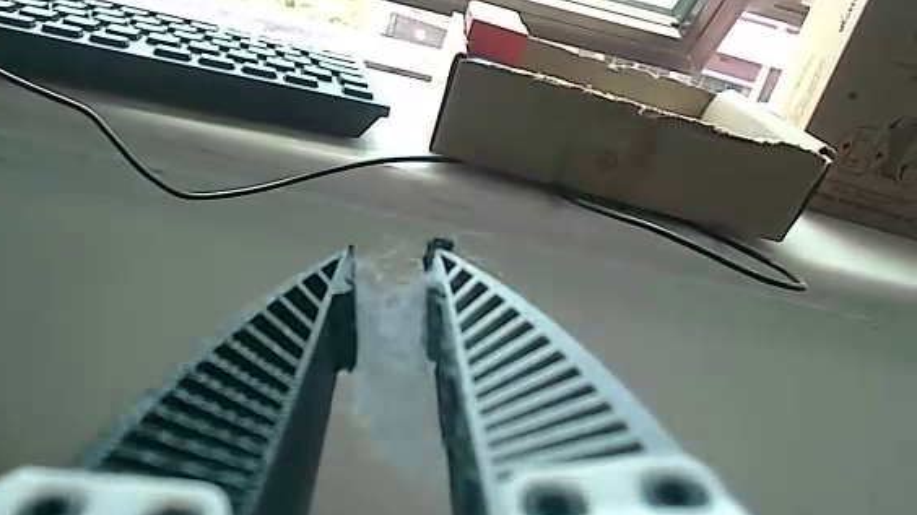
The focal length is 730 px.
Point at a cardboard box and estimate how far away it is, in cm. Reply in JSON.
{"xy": [630, 137], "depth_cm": 34.4}
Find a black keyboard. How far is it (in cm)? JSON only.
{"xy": [36, 31], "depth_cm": 31.8}
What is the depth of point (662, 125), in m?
0.340
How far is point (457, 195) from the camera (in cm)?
34.9
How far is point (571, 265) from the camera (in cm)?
38.5
